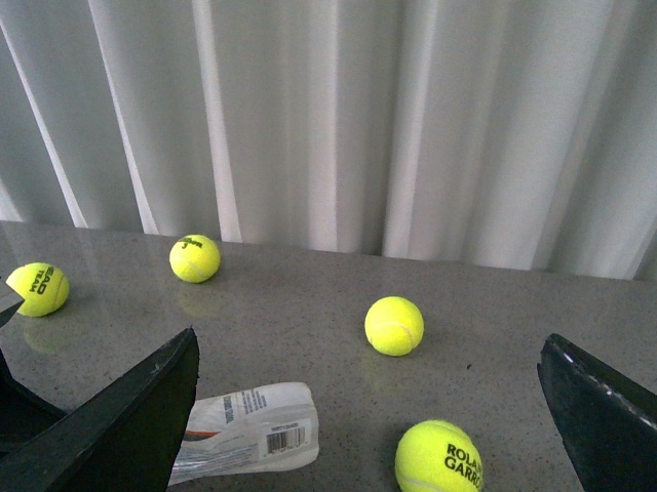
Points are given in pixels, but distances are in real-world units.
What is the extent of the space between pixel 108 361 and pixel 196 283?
16.6 centimetres

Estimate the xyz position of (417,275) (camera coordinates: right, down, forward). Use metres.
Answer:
(0.136, 0.037, 0.631)

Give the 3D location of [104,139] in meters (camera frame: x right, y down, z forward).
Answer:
(-0.365, -0.181, 0.659)

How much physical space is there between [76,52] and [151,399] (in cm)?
67.8

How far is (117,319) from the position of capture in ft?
1.725

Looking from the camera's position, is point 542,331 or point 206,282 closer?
point 542,331

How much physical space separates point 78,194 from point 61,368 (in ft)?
1.161

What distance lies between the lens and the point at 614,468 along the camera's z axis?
3.01 inches

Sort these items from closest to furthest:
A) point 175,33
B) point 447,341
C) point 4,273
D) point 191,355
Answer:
1. point 191,355
2. point 447,341
3. point 175,33
4. point 4,273

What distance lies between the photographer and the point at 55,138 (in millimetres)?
630

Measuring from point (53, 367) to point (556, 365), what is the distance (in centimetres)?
52.1

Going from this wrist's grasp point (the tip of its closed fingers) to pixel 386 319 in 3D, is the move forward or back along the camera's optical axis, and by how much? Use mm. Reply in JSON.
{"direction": "forward", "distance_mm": 352}

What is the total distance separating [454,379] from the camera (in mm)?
449

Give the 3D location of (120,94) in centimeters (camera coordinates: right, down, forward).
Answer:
(-29.5, -22.2, 57.4)

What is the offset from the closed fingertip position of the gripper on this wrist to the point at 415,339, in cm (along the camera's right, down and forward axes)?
(8.8, 7.6, 35.4)

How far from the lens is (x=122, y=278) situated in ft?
1.983

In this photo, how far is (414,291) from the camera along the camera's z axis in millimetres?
593

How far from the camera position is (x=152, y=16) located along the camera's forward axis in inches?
21.41

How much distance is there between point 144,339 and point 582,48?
2.068 feet

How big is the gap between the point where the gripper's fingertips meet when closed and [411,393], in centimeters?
36.5

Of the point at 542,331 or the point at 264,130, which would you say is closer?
the point at 542,331

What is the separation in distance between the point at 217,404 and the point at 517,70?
0.527 m

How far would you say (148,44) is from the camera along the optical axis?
560 millimetres

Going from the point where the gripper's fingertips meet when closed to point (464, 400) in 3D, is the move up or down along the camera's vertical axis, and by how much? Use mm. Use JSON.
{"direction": "down", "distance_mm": 134}

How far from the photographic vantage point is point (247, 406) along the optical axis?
33.2 cm

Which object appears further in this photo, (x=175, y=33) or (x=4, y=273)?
(x=4, y=273)

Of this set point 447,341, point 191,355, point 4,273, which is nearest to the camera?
point 191,355
